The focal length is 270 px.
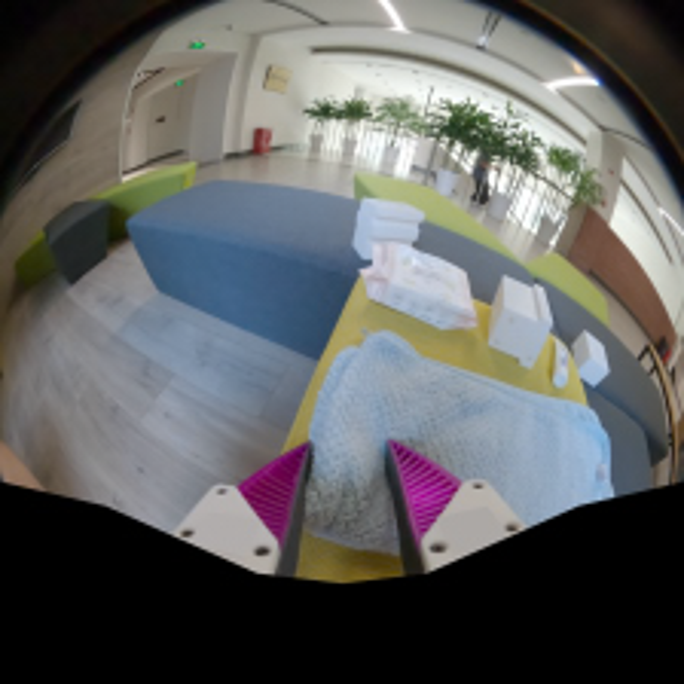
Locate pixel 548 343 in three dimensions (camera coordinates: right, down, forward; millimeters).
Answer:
(342, 3, 345)

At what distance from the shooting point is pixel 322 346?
2.336ft

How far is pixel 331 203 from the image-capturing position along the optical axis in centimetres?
73.9

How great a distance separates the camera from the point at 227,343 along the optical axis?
0.783 metres

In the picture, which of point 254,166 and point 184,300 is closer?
point 184,300

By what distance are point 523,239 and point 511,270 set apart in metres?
3.079

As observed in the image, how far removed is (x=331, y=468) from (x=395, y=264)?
0.863 feet

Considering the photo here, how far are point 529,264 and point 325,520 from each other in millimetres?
1083

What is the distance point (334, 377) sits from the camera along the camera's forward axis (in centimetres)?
22.2

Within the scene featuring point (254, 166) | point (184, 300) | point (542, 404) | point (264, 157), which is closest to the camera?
point (542, 404)

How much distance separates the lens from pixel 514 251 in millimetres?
2229

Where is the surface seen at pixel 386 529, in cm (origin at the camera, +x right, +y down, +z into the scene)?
(2.8, 12.2, 13.9)

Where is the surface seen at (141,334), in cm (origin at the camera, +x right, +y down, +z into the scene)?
(-70.2, -2.5, 73.9)

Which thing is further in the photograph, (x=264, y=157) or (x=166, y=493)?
(x=264, y=157)

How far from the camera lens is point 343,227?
60.5cm

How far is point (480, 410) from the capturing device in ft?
0.704

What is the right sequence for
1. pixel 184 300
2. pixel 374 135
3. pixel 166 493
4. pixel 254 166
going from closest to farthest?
pixel 166 493
pixel 184 300
pixel 254 166
pixel 374 135

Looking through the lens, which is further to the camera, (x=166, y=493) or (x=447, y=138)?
(x=447, y=138)

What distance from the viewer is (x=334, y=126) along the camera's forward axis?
4701mm

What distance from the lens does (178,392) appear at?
0.637 metres

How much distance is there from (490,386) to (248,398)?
1.965 ft

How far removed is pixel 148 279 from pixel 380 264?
1.120 meters

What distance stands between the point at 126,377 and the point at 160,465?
1.067 ft
